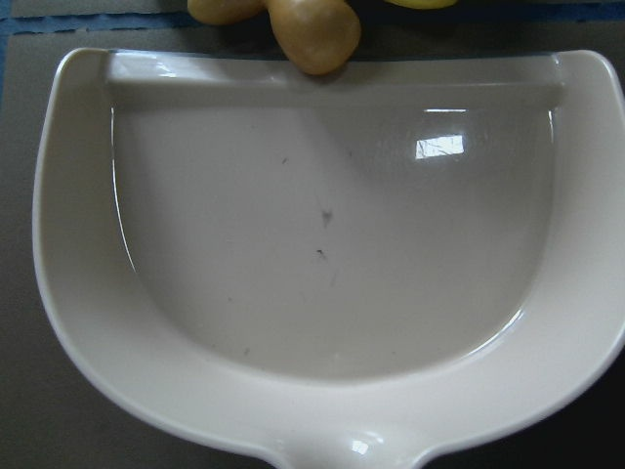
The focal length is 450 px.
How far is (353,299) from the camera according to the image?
207 millimetres

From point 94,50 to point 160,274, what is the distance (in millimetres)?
115

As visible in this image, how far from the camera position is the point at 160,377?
0.601ft

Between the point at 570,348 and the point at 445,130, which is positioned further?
the point at 445,130

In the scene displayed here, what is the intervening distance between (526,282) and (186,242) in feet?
0.516

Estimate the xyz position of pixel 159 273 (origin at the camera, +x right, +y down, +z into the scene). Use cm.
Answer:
(-7.1, 1.7, 21.1)

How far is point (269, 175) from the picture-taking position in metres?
0.216

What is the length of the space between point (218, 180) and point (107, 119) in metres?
0.063

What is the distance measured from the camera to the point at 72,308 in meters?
0.185

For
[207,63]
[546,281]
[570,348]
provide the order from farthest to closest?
[207,63], [546,281], [570,348]

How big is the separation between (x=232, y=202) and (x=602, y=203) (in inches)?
6.47

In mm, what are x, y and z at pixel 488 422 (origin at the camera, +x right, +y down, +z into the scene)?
(63, 67, 163)

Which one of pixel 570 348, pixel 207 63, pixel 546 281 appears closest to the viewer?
pixel 570 348

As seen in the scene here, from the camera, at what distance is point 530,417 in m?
0.161

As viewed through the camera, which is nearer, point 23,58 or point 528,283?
point 528,283

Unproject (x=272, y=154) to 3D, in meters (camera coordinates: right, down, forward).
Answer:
(-0.019, -0.039, 0.218)

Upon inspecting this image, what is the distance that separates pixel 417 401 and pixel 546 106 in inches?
5.88

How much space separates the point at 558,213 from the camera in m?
0.209

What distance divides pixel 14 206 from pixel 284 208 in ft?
0.435

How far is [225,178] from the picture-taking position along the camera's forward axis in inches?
8.53

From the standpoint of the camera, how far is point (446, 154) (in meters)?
0.215

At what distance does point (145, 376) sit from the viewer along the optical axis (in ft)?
0.590
